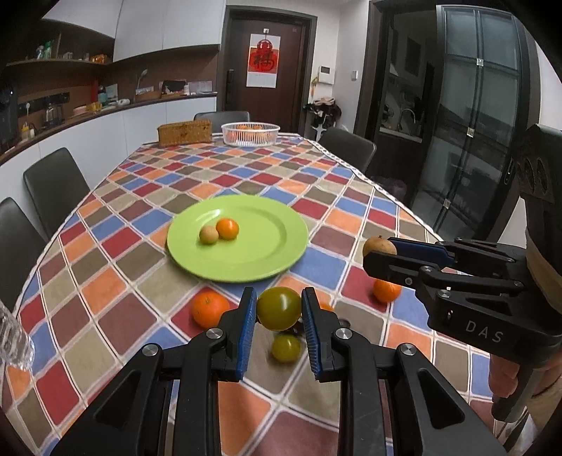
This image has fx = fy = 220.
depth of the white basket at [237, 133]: 79 cm
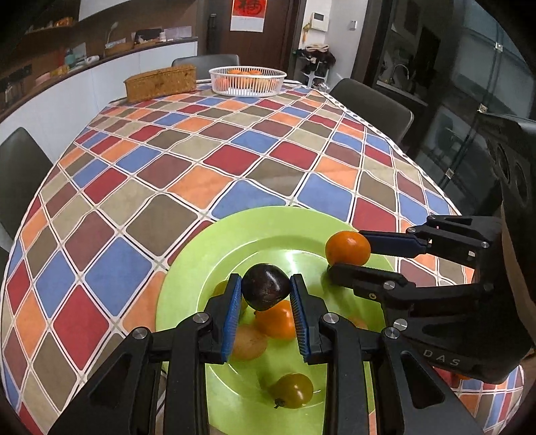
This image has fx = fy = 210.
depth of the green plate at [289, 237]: 20 cm
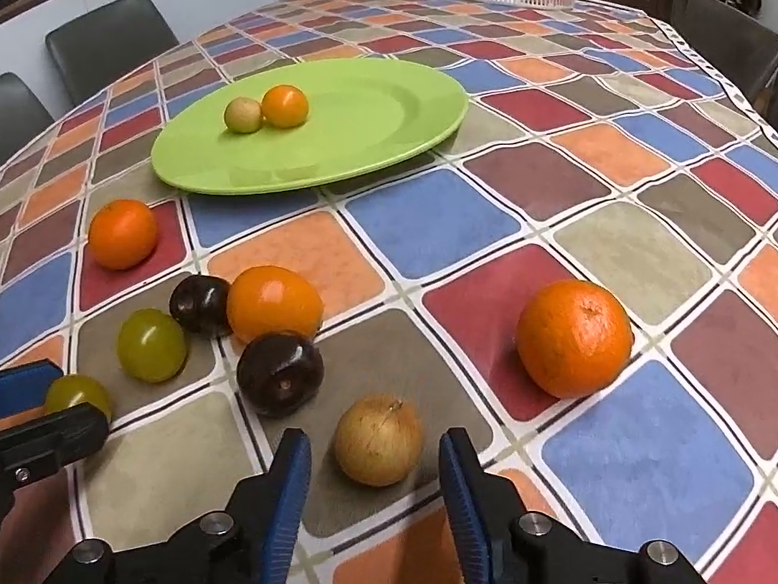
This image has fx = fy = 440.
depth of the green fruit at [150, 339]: 15 cm
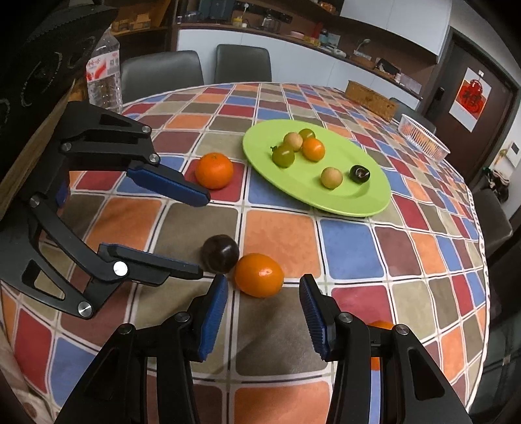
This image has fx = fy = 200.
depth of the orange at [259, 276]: 13 cm
